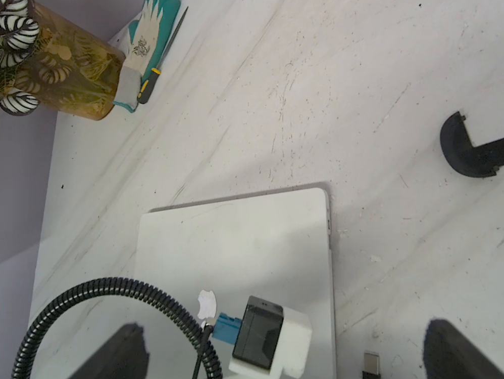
Query: What's the along-axis gap between the gripper tips and the laptop near <238, 238>?
A) 15 centimetres
B) 23 centimetres
Result: B
Query: How far ahead of your fingertips is the wireless mouse receiver near <370, 368>, counting only the way the gripper faces?
A) 11 centimetres
B) 23 centimetres
C) 48 centimetres
Result: A
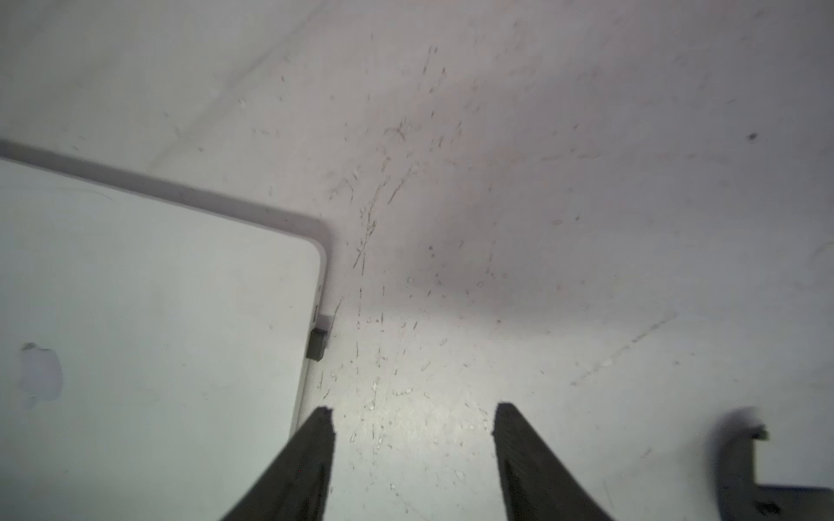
Query: What's the along-axis gap between the gripper tips and the closed laptop near <157, 317>?
A) 9 centimetres
B) 4 centimetres
C) 6 centimetres
Result: C
Query: How far ahead of your fingertips is the wireless mouse receiver near <316, 344>, counting only the way the gripper faces?
A) 5 centimetres
B) 12 centimetres
C) 8 centimetres
Result: A
